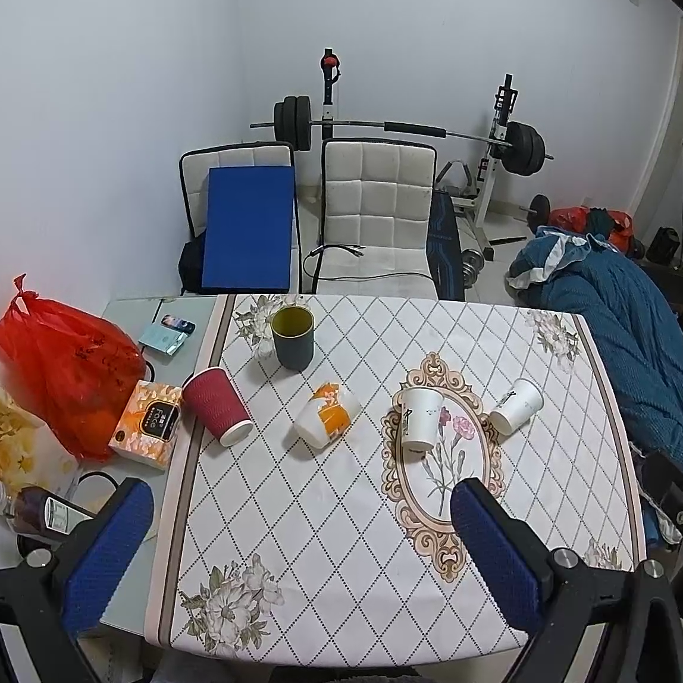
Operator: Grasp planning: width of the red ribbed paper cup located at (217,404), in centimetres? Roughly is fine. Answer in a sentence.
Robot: Width-wise, the red ribbed paper cup located at (217,404) comes in at 8 centimetres.
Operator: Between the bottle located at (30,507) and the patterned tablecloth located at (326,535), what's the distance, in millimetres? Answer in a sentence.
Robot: Going straight from the bottle located at (30,507) to the patterned tablecloth located at (326,535) covers 421 millimetres.
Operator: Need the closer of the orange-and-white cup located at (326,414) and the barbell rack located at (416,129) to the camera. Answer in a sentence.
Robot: Comparing the orange-and-white cup located at (326,414) with the barbell rack located at (416,129), the nearer to the camera is the orange-and-white cup.
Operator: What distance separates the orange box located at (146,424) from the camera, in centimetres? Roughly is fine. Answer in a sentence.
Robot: The estimated depth of the orange box located at (146,424) from the camera is 55 centimetres.
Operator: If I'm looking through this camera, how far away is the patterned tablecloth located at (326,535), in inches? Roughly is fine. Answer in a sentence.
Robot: In camera coordinates, the patterned tablecloth located at (326,535) has a depth of 20 inches.
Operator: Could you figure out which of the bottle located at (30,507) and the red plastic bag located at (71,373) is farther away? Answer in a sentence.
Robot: Of the bottle located at (30,507) and the red plastic bag located at (71,373), the more distant from the viewpoint is the red plastic bag.
